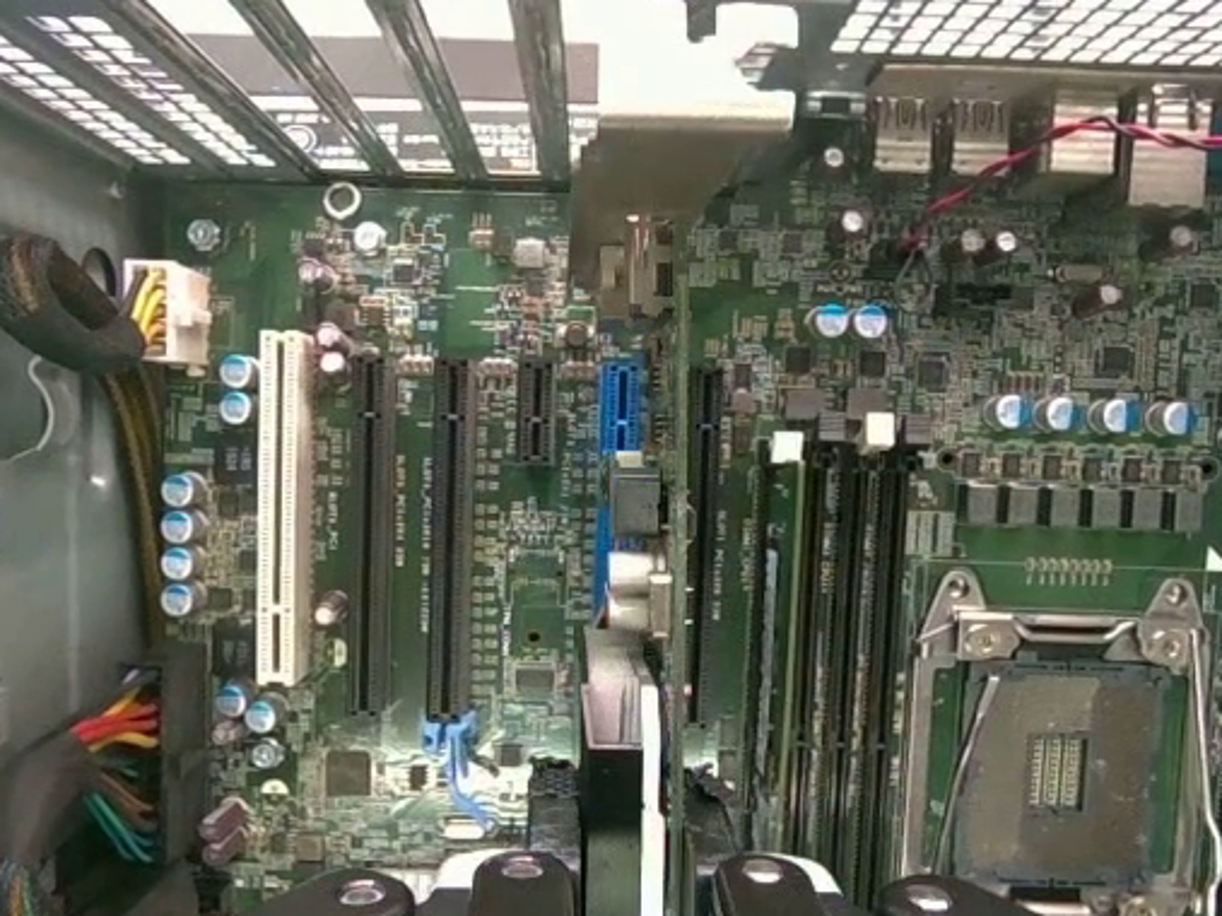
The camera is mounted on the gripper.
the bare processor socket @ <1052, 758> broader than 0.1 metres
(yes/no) No.
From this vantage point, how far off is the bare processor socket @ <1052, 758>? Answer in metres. I'd estimate 0.242 metres.
